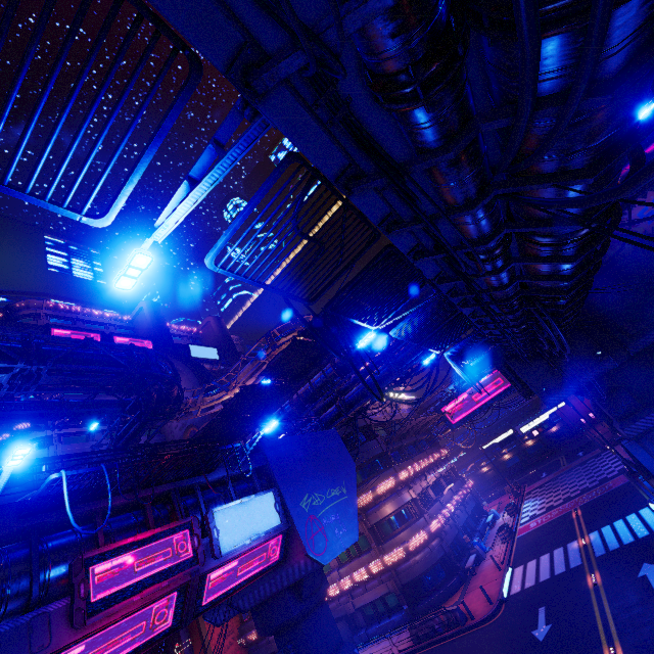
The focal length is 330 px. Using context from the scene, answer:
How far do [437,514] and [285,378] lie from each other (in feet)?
65.5

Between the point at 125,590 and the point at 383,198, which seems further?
the point at 125,590

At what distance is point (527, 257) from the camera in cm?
779

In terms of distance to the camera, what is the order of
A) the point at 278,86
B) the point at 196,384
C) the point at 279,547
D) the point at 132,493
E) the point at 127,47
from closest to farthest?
1. the point at 127,47
2. the point at 278,86
3. the point at 132,493
4. the point at 279,547
5. the point at 196,384

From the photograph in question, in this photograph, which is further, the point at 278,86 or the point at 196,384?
the point at 196,384

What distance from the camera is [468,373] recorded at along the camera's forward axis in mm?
19297

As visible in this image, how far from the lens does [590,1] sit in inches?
103

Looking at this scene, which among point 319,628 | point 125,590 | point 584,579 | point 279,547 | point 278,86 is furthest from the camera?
point 584,579

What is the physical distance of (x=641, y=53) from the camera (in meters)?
3.09

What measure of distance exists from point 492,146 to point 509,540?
35413 mm

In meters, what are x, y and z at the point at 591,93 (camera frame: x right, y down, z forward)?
(2.63, -2.33, 3.26)

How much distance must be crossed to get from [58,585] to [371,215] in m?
12.2

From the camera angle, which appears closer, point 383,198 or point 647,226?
point 383,198

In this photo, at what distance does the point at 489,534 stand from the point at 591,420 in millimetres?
37999

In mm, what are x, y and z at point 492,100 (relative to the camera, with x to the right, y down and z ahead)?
(2143, -2939, 4246)

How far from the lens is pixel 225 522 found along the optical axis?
40.3ft

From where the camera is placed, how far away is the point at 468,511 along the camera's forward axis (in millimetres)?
36781

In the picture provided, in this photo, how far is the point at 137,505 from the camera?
38.5 feet

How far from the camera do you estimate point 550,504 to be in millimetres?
32875

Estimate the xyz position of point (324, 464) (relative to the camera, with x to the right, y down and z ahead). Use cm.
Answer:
(-15, 801, 1906)

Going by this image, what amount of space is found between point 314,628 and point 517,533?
24.4 meters

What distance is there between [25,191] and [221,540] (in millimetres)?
12461

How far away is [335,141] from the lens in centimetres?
432
